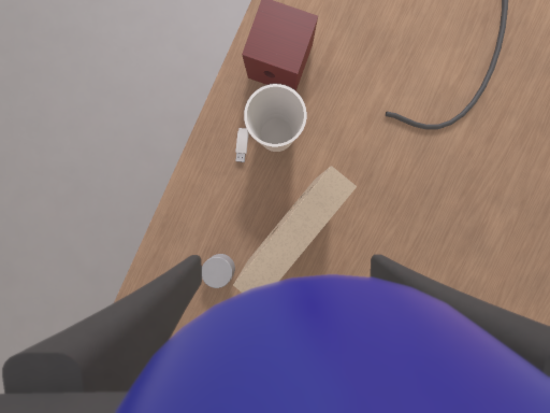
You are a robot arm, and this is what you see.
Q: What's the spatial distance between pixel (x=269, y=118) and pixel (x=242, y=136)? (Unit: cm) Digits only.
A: 4.4
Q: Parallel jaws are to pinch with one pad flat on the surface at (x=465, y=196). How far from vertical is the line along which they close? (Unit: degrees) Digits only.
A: 0
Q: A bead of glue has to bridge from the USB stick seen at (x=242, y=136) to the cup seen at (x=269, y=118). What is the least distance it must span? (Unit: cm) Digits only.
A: 1.4
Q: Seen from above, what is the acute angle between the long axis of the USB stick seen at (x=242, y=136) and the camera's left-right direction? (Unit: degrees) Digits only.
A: 84
